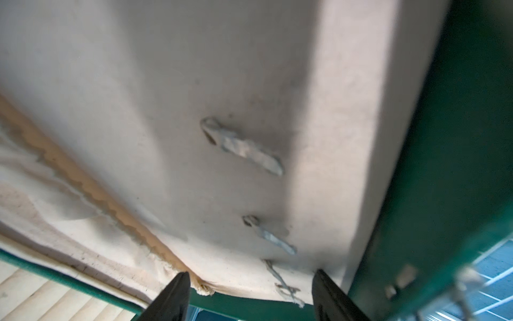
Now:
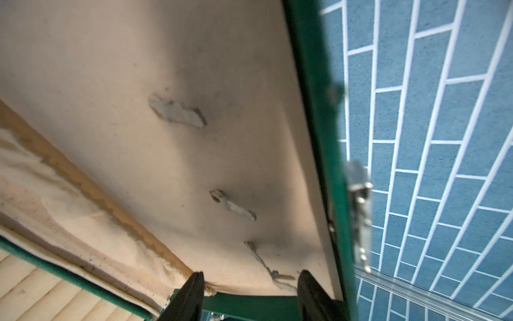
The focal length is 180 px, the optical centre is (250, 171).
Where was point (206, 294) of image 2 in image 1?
[203, 293]
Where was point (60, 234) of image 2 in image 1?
[49, 232]
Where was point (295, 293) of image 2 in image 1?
[297, 302]
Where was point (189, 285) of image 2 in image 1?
on the gripper
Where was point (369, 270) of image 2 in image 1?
hidden
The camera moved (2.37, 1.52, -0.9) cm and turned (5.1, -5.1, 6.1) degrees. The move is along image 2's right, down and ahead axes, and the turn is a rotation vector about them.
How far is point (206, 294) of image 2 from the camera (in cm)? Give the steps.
In image 1: (203, 293)
Lens distortion: small, but non-square pixels can throw off triangulation
Depth by eye ≈ 16.5 cm
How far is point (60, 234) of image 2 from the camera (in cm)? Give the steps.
In image 1: (49, 232)
Lens distortion: small
With the camera's turn undone = (49, 232) rotated by (-5.1, 5.1, -6.1) degrees = (83, 264)
Parallax in y = 264 − 234 = 30 px
Pixels from centre = 264 − 171 = 93 px
Depth = (focal length × move down − pixels from centre × move ahead) ÷ parallax = (180 × 1.52 − 93 × (-0.9)) ÷ 30 = (273.6 − (-83.7)) ÷ 30 = 357.3 ÷ 30 = 11.9 cm
